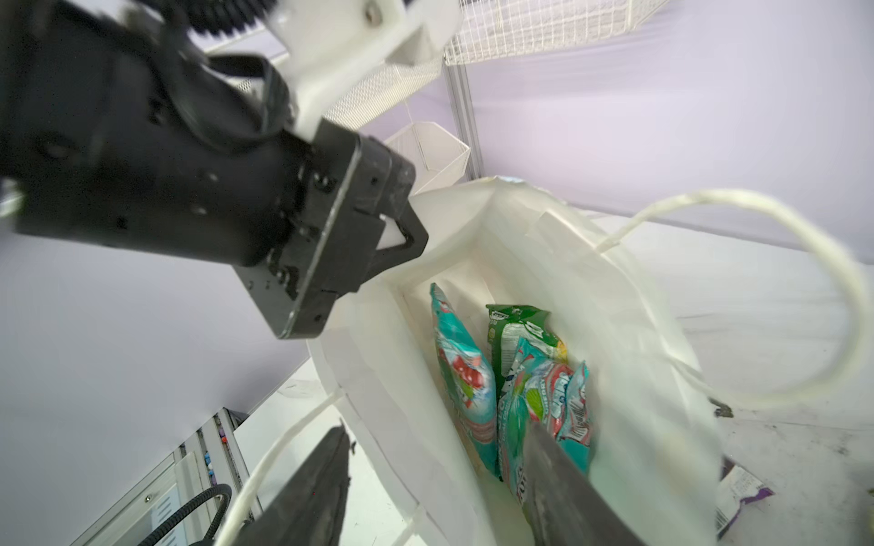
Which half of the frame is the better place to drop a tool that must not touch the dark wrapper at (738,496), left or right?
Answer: left
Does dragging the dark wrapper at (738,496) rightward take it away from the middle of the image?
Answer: yes
